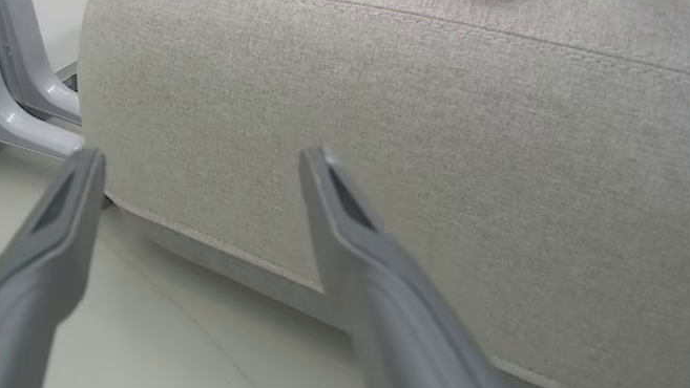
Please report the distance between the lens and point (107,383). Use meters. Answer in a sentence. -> Point (107,383) appears at a camera distance of 0.450 m.
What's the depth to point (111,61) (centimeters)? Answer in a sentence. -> The distance from the camera to point (111,61) is 35.7 cm.
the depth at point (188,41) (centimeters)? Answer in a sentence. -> The range from the camera to point (188,41) is 32.4 cm.
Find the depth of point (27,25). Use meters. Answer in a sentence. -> In this image, the depth of point (27,25) is roughly 0.566 m.
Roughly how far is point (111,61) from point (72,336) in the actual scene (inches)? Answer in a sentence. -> The segment joining point (111,61) and point (72,336) has a length of 11.1 in.
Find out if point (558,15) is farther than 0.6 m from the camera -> nope
